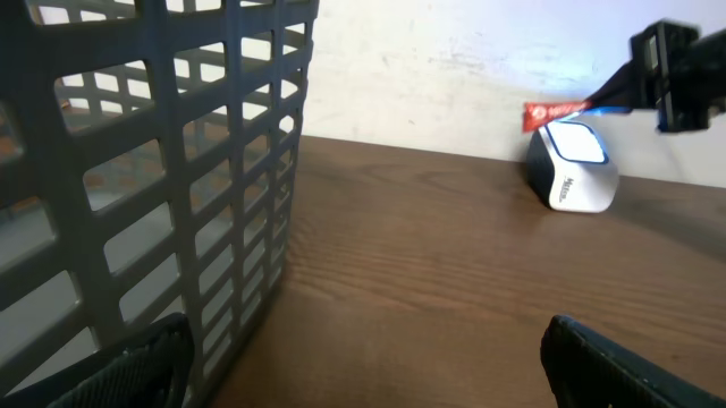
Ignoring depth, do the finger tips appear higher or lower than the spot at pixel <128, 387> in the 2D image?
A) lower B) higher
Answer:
B
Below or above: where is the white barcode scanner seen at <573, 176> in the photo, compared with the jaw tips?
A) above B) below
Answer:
A
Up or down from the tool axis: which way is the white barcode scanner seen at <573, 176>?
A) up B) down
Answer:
B
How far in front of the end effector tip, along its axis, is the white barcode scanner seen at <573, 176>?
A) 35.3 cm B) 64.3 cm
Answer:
A
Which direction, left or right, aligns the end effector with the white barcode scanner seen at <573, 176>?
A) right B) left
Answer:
A
